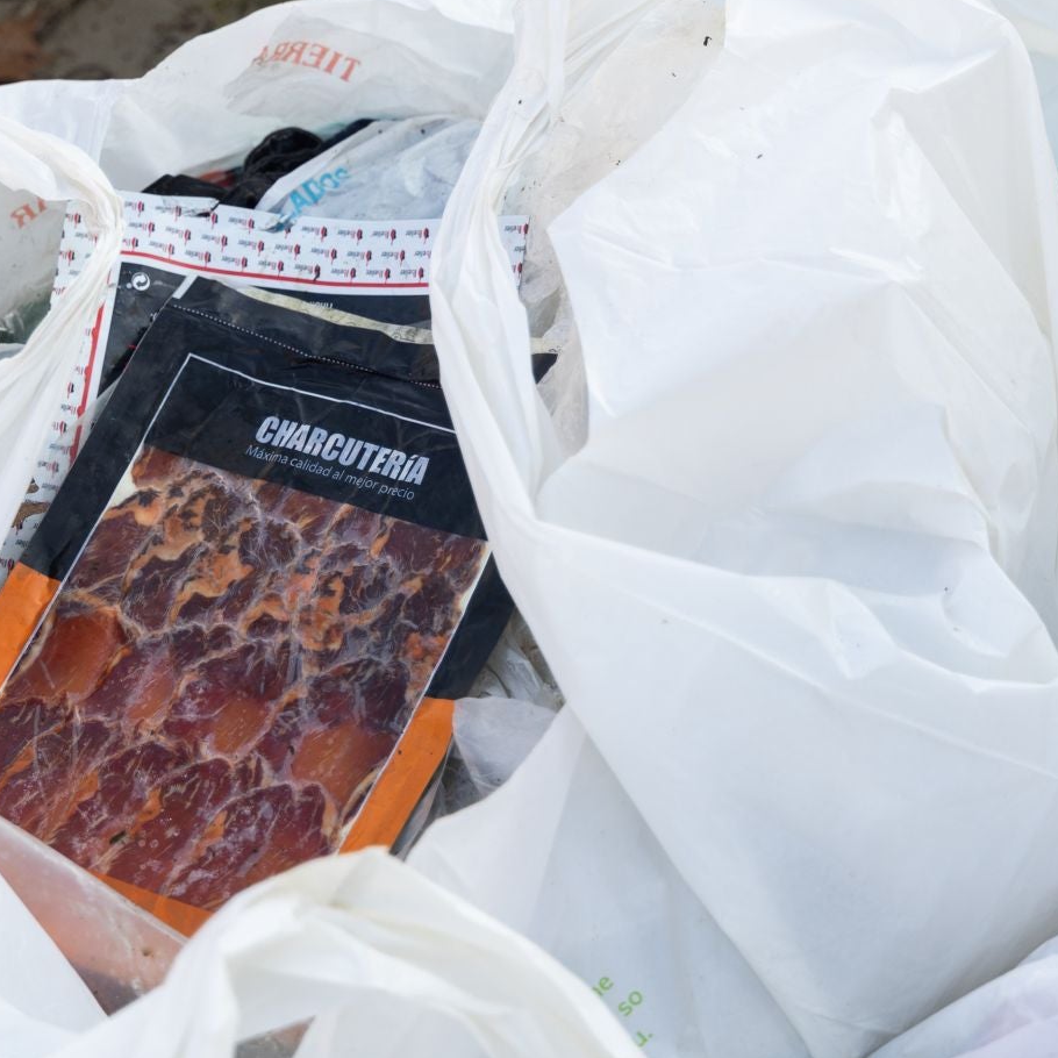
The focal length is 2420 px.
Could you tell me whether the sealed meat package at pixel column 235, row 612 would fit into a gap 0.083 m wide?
No
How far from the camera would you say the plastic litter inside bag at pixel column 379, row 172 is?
The plastic litter inside bag at pixel column 379, row 172 sits about 97.5 cm away.
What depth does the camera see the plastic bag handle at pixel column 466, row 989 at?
That's 68.8 cm.
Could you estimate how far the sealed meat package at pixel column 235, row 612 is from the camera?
About 86.3 cm from the camera.
